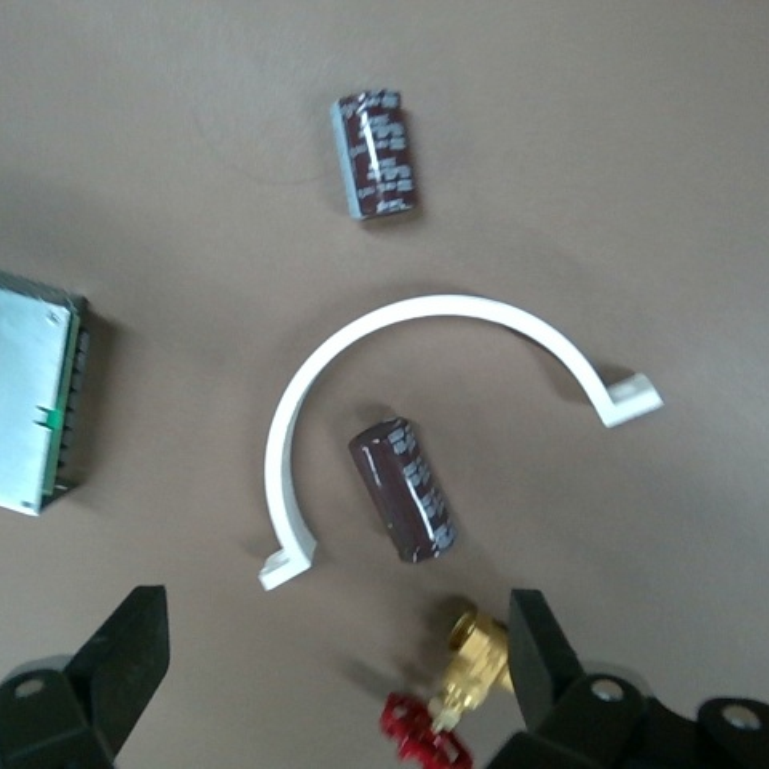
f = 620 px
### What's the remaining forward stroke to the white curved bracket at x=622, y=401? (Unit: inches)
I'd say 4.1 inches.

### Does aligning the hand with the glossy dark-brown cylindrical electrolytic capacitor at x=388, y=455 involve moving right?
Yep.

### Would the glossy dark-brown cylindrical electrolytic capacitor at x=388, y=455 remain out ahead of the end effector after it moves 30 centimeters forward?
Nope.

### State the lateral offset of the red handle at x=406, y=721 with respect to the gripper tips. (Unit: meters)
0.024 meters to the right, approximately.

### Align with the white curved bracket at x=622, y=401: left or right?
For the white curved bracket at x=622, y=401, it's right.

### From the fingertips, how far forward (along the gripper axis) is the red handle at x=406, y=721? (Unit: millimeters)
125 millimeters.

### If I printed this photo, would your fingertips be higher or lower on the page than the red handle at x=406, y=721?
In the photo, the fingertips appear higher than the red handle at x=406, y=721.

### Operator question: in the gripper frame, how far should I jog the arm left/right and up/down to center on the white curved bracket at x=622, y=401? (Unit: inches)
The gripper should go 4.5 inches to the right and 1.9 inches up.

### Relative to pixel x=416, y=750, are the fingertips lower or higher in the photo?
The fingertips are higher in the photo.

